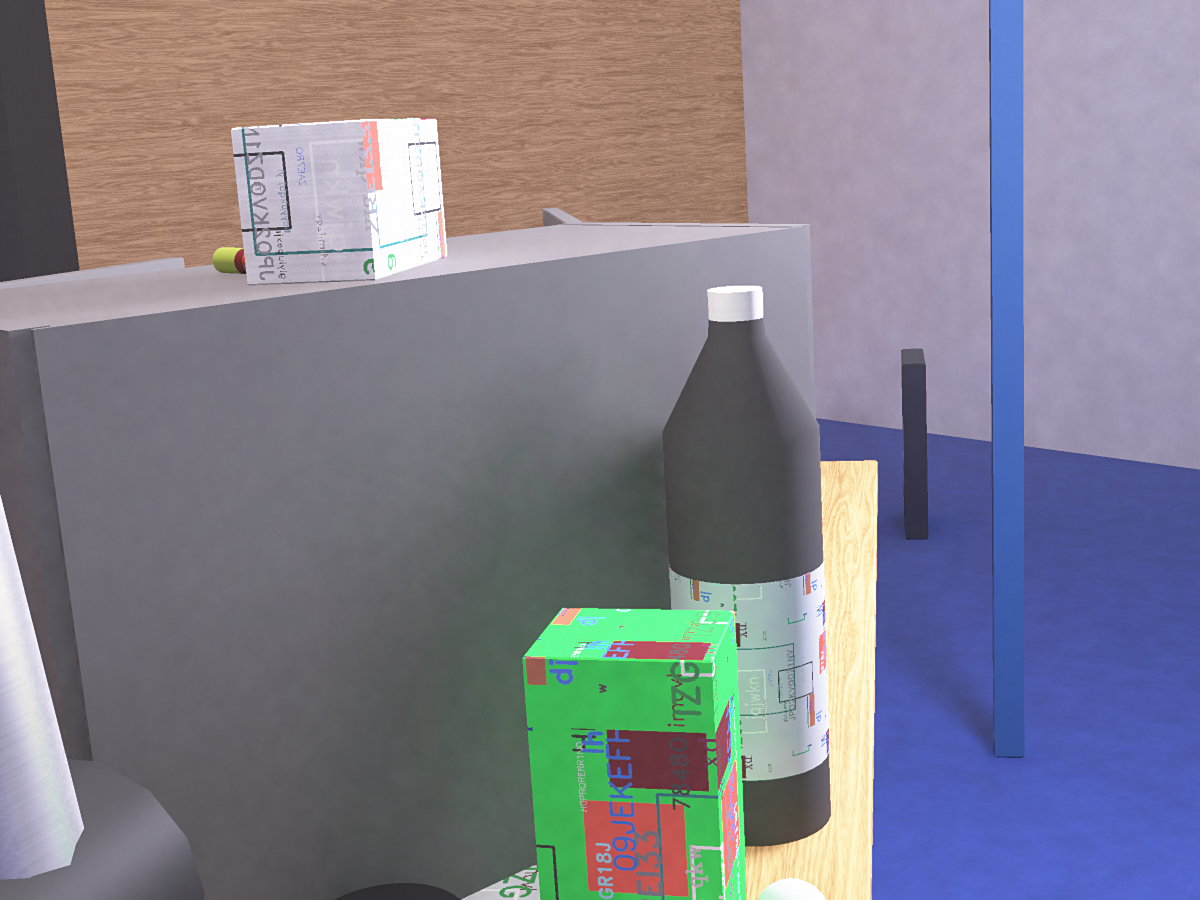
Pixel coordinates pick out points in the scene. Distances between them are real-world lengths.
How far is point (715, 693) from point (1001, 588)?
1.80m

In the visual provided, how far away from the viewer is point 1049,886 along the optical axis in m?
2.02

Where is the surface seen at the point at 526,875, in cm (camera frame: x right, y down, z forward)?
(-4.1, 23.6, 83.8)

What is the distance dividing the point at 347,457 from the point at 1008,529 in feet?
5.84

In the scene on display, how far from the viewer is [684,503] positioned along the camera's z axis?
830 millimetres

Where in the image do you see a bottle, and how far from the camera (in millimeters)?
(756, 557), 819 millimeters

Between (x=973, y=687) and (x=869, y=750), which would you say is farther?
(x=973, y=687)

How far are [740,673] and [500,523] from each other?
0.16m

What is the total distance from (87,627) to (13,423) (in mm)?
94

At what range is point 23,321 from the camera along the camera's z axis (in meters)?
0.66

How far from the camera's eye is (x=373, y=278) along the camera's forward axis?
2.465 feet

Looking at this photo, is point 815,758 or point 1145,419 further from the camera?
point 1145,419

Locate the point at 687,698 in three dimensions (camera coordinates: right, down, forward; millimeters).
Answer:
(38, 108, 657)

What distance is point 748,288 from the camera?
831mm

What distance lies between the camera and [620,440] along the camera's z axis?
2.807 feet

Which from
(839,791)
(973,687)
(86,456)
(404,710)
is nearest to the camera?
(86,456)

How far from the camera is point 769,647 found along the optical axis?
2.725 ft

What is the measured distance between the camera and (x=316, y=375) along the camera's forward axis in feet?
2.36
